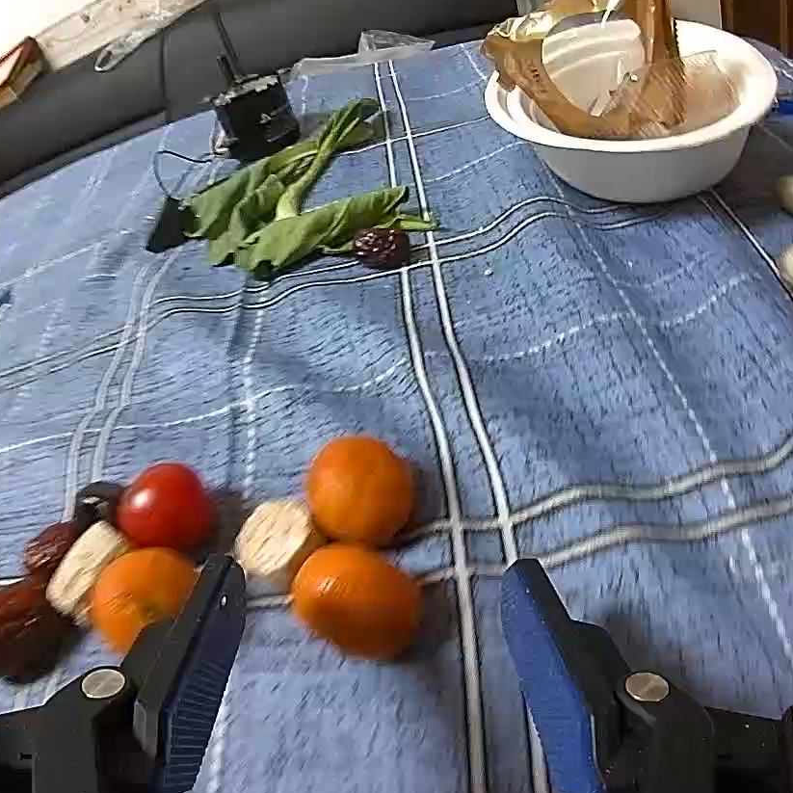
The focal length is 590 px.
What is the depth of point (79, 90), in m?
1.163
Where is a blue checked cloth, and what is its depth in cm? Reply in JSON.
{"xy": [606, 391], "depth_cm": 18.8}
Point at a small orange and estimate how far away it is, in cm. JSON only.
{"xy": [355, 595], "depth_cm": 13.7}
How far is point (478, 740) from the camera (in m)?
0.129
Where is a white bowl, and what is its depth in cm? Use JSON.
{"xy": [644, 170], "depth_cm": 21.9}
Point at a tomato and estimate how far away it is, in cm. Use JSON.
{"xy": [167, 509], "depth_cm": 18.1}
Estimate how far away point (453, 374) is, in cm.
20.9
